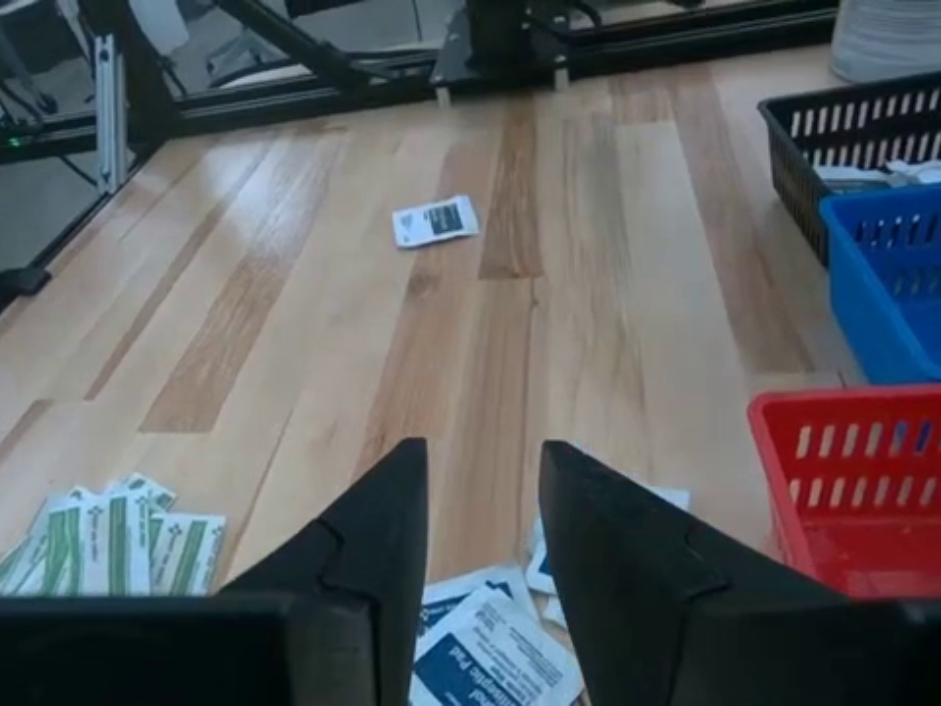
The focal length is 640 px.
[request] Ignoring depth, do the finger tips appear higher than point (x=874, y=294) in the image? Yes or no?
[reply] No.
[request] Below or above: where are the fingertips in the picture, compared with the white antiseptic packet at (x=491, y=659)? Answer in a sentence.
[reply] In the picture, the fingertips are above the white antiseptic packet at (x=491, y=659).
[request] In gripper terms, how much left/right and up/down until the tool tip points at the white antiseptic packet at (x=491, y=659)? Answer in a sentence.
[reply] Getting the TCP in line with the white antiseptic packet at (x=491, y=659) takes 12 mm to the right and 117 mm down.
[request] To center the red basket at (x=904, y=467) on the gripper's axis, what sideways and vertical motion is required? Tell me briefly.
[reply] Move 148 mm to the right and 53 mm down.
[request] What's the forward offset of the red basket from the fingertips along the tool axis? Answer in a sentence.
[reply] Moving straight along its axis, the tool tip reaches the level of the red basket after 86 mm.
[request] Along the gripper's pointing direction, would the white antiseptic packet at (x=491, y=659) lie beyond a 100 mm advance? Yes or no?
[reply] No.
